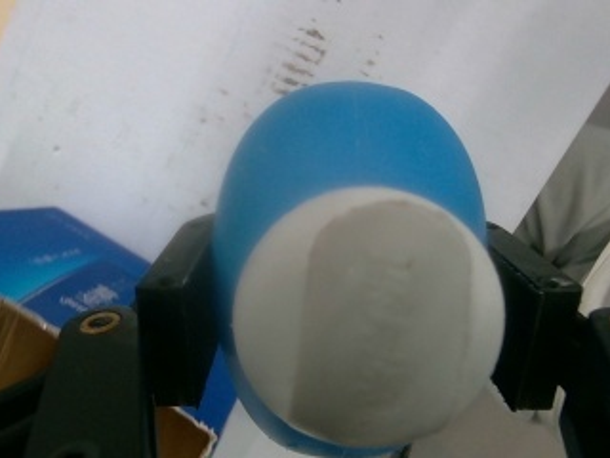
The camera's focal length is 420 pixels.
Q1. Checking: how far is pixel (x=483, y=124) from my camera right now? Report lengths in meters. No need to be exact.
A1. Pixel (x=483, y=124) sits about 0.36 meters away.

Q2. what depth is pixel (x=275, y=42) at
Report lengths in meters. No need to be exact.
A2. It's roughly 0.36 meters from the lens.

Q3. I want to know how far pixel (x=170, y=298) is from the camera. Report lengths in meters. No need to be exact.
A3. 0.07 meters or so.

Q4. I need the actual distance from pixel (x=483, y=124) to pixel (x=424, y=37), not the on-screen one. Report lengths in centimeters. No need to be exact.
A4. It comes to 9 centimeters.

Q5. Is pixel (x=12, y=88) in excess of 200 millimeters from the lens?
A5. yes

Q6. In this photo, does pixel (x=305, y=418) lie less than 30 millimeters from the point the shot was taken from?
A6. no

